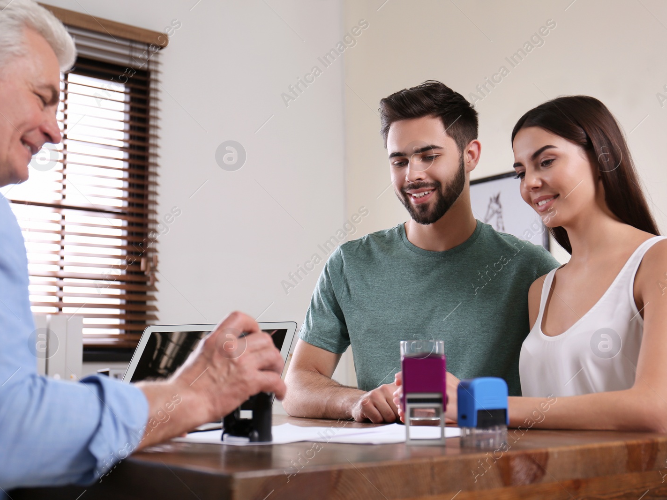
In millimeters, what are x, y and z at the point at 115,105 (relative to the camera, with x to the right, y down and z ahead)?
(-1125, -747, 3333)

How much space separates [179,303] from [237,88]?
4.13ft

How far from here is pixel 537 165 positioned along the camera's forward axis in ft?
4.88

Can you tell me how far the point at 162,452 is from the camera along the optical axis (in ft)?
2.50

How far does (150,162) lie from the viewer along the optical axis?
10.9 ft

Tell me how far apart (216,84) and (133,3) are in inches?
23.0

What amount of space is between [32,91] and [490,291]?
1204mm

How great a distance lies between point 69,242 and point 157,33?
1201 millimetres

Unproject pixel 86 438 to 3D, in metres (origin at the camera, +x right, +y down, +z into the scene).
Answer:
(-0.26, 0.19, 0.67)

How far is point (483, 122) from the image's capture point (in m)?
3.23

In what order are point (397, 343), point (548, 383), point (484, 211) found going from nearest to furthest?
point (548, 383), point (397, 343), point (484, 211)

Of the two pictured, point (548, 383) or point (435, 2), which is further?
point (435, 2)

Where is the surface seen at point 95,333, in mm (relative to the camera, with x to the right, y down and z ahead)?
(-1147, 402, 3112)

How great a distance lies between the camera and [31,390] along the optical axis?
25.6 inches

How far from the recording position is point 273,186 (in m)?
3.73

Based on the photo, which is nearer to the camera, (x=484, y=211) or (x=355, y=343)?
(x=355, y=343)

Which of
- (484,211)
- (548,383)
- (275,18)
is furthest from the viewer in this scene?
(275,18)

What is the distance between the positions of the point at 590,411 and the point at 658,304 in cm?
27

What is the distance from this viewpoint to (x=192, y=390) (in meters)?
0.78

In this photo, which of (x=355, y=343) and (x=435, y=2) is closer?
(x=355, y=343)

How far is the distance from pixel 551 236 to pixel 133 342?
2.02 metres

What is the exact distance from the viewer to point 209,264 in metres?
3.46

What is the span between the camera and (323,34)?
13.4ft
